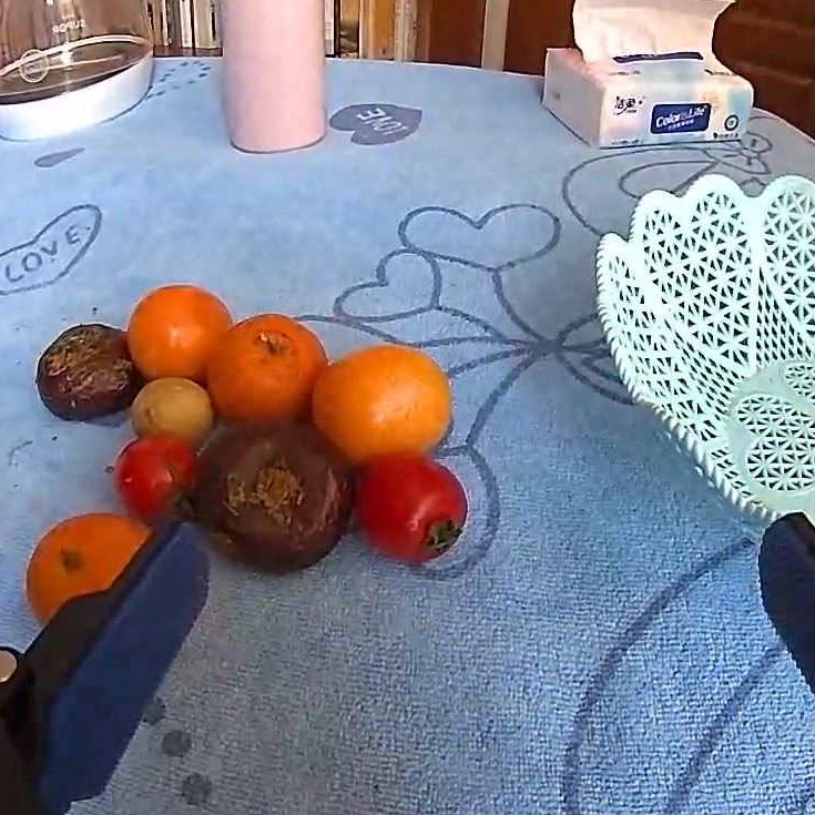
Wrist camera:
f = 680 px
Question: For an observer opposite the camera and looking at it, does the tomato seen at (407, 497) appear to the right of the tissue pack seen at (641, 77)?
Answer: Yes.

Question: Which direction, right or left as seen by the camera, moves the tissue pack horizontally farther from the tomato seen at (407, 497)?
Answer: Right.

Question: Rejecting the object shown lower in the frame, which of the tomato seen at (407, 497) or the tissue pack would be chosen?
Answer: The tissue pack.

Question: Reading the picture as a north-up map, is the tissue pack further north than the tomato seen at (407, 497)?
Answer: Yes.

Question: Does the tissue pack need a smaller clear spot on the shelf than the tomato seen at (407, 497) before the robot sets it down?
Answer: No.

Question: When sorting by increasing size, is it an error if the tissue pack comes earlier than the tomato seen at (407, 497)?
Answer: Yes.

